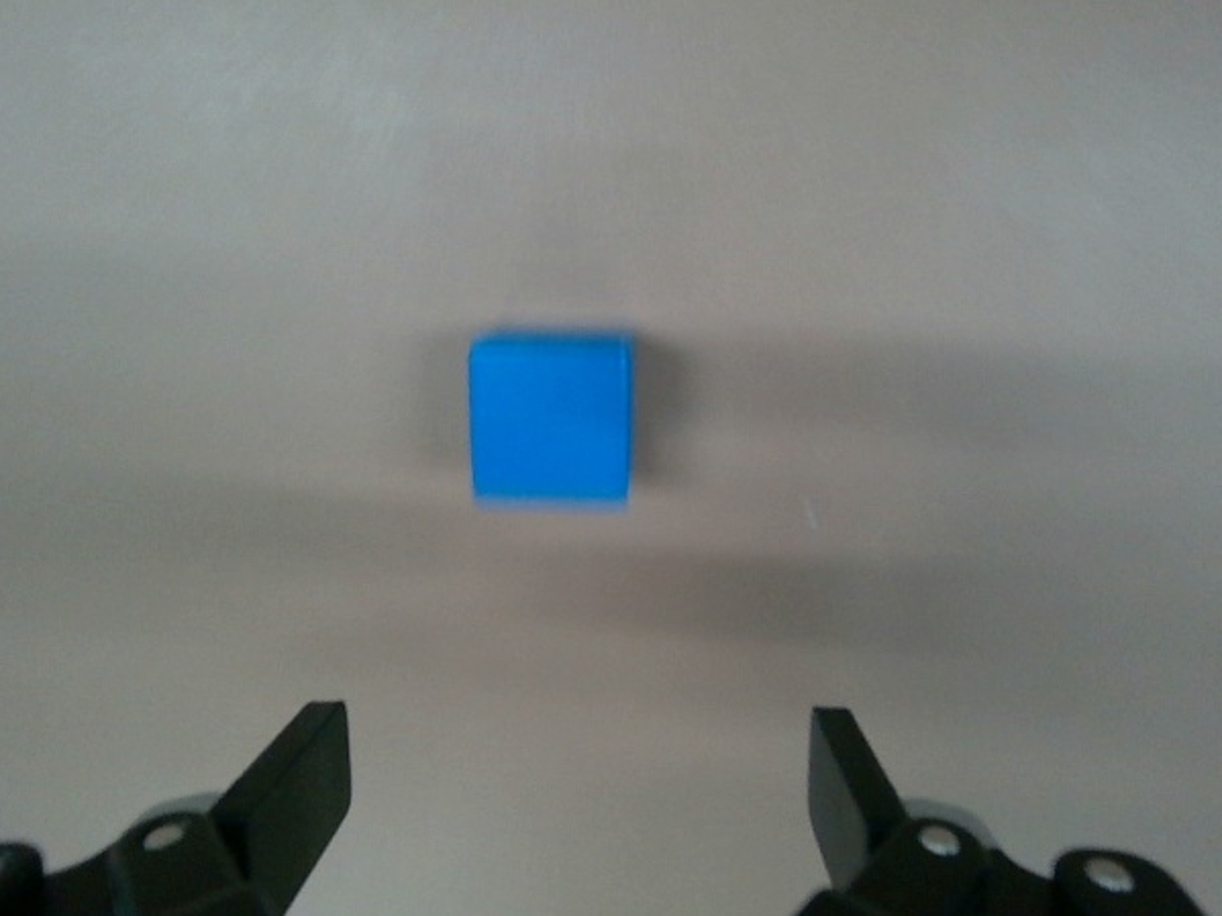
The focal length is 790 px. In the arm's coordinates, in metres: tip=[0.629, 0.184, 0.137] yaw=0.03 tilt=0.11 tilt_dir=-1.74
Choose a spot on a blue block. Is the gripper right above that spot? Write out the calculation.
Blue block: at (549, 390)
Going straight down, the gripper lands at: (614, 516)
Gap right in the picture ~ -0.016 m
Gap up in the picture ~ 0.057 m
Picture right, in the arm's axes = (cos(yaw), sin(yaw)) = (cos(0.03), sin(0.03)) = (1.000, 0.030)
Picture up, in the arm's axes = (-sin(yaw), cos(yaw)) = (-0.030, 1.000)
Move = gap right * picture right + gap up * picture up = -0.016 * (1.000, 0.030) + 0.057 * (-0.030, 1.000) = (-0.018, 0.057) m
Goal = tip + move = (0.629, 0.184) + (-0.018, 0.057) = (0.611, 0.241) m
Distance to move = sqrt((-0.018)**2 + 0.057**2) = 0.060 m
Lined up (within 0.02 m)? 0.060 >= 0.02, so no
